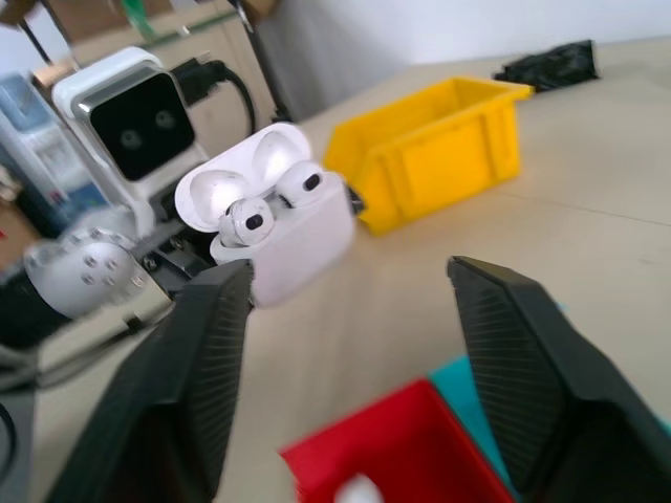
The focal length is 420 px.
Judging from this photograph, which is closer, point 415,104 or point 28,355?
point 28,355

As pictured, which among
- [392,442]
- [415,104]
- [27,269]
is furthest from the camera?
[415,104]

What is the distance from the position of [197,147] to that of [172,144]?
1.4 cm

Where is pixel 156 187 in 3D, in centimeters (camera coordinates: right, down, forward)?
(-8.5, -3.1, 20.4)

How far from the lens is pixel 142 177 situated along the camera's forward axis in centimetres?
19.6

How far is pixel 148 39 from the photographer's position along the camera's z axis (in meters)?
0.927

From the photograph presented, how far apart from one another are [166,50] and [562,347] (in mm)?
1088

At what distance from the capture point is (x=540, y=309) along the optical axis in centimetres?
6.9

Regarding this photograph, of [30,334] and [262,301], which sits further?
[30,334]

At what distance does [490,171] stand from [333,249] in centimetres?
26.8

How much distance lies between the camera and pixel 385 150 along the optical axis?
334mm

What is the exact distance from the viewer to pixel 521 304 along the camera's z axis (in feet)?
0.228

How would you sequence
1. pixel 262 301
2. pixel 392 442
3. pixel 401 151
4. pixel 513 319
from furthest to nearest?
pixel 401 151
pixel 392 442
pixel 262 301
pixel 513 319

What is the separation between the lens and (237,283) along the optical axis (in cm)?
8.9

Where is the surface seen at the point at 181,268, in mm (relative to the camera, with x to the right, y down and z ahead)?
(-65, 8, 181)

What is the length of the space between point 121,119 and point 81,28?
3.132ft

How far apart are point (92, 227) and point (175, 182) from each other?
0.096m

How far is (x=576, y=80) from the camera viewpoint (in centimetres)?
52.0

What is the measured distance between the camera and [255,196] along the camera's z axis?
15.7 cm

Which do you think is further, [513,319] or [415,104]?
[415,104]

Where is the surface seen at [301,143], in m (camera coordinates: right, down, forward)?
(-0.011, -0.041, 0.160)

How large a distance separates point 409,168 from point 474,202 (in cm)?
7.1

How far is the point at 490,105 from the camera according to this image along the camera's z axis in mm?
341
